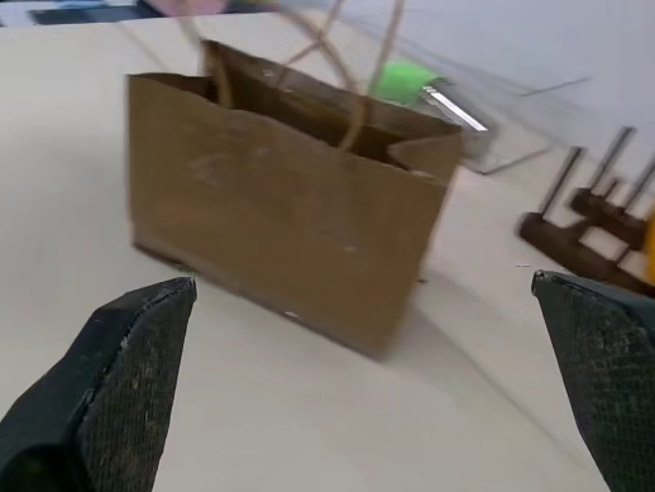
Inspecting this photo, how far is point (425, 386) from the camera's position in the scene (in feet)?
1.01

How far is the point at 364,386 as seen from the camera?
29.7 centimetres

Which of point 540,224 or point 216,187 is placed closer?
point 216,187

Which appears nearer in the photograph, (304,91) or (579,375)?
(579,375)

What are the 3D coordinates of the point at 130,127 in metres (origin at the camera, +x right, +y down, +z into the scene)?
(-0.115, -0.070, 0.289)

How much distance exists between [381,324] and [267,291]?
2.96 inches

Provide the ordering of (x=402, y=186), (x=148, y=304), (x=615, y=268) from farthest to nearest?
(x=615, y=268), (x=402, y=186), (x=148, y=304)

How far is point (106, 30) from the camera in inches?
24.43

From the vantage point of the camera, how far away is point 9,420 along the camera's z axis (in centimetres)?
5.8

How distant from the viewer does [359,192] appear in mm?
261

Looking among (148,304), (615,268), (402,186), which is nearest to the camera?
(148,304)

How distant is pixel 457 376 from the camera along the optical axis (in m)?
0.32

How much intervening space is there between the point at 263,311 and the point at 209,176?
0.10 meters

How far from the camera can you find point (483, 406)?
30.6 centimetres

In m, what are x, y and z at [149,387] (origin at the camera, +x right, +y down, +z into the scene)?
(-0.028, 0.022, 0.077)

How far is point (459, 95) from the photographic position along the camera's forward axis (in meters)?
0.56

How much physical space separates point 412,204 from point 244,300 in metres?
0.13

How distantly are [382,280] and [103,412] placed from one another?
22.6cm

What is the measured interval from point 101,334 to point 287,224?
0.21m

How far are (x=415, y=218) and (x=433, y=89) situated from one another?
0.36 m

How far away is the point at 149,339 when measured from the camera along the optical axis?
0.08 meters

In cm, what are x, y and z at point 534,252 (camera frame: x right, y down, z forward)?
(18.4, 0.6, 45.0)
